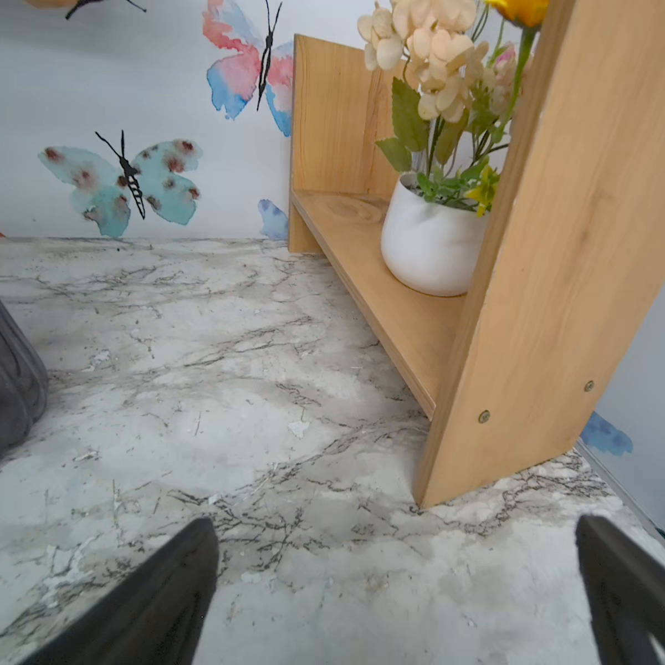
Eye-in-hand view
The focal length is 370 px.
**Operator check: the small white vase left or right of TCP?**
Right, that's it.

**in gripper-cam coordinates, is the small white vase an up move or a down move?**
Needs to go up.

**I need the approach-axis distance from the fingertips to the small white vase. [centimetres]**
21.4 cm from the fingertips.

